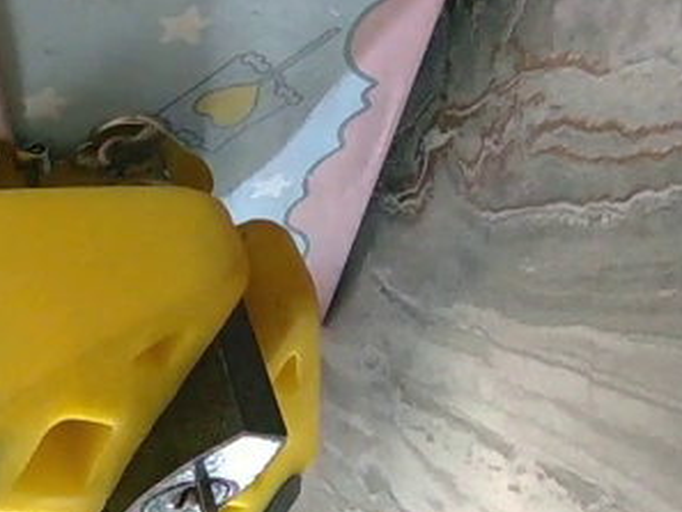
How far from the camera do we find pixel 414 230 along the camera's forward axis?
0.163 meters

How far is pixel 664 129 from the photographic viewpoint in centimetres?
10.2

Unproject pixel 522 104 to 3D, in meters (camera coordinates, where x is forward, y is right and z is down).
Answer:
(0.127, 0.025, -0.021)

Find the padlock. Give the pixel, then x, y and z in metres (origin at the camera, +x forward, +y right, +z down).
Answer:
(205, 469), at (0.106, -0.016, 0.026)

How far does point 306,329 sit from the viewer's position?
0.115 meters

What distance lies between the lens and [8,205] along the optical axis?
0.099 metres

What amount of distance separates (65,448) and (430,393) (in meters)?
0.079

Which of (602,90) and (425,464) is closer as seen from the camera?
(602,90)

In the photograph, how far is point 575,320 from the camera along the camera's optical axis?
12.0cm

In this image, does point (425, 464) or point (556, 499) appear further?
point (425, 464)

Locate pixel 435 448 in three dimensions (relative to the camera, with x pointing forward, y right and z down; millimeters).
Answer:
(162, 17, 35)

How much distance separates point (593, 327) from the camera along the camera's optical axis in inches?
4.57

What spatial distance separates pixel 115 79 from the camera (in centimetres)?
9.8

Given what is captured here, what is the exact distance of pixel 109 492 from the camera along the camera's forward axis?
0.347 feet

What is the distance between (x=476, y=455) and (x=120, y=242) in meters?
0.075

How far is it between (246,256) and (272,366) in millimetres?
17

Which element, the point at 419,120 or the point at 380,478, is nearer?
the point at 419,120

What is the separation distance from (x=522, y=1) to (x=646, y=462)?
62 mm
